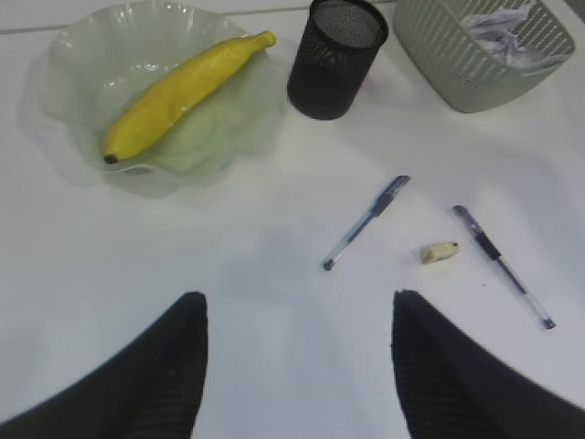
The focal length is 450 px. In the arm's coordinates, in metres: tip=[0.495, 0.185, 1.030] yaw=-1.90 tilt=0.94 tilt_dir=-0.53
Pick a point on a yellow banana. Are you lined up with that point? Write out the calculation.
Yellow banana: at (174, 95)
Spot straight below the gripper: (203, 421)
Error right in the image: about -0.061 m
Error up in the image: about 0.270 m
Image right, in the arm's axes = (cos(yaw), sin(yaw)) = (cos(-1.90), sin(-1.90)) = (-0.323, -0.946)
Image up, in the arm's axes = (-sin(yaw), cos(yaw)) = (0.946, -0.323)
Move = error right * image right + error up * image up = -0.061 * (-0.323, -0.946) + 0.270 * (0.946, -0.323) = (0.275, -0.030) m
Target = tip + move = (0.495, 0.185) + (0.275, -0.030) = (0.770, 0.155) m
Length of the move = sqrt(0.275^2 + (-0.030)^2) = 0.277 m
Lined up (within 0.02 m)? 0.277 >= 0.02, so no
